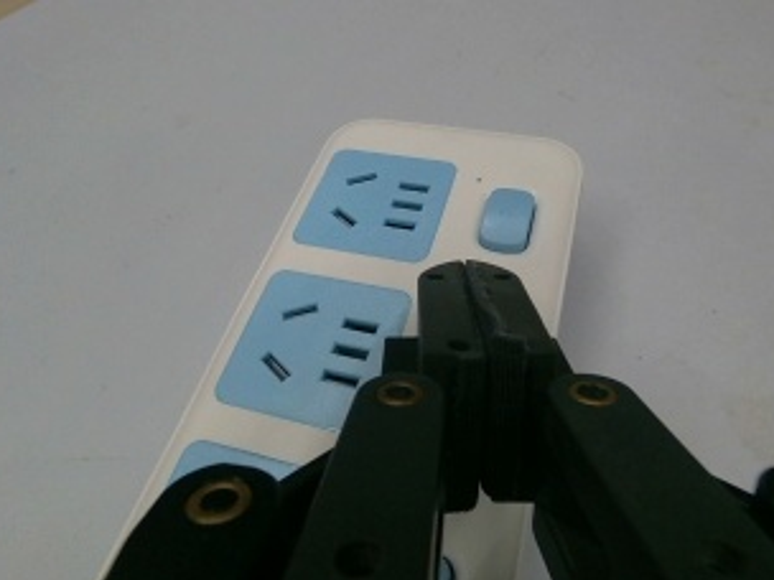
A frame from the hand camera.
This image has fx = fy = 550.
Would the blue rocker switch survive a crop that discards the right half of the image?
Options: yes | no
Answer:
no
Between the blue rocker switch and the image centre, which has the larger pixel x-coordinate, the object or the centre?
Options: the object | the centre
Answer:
the object
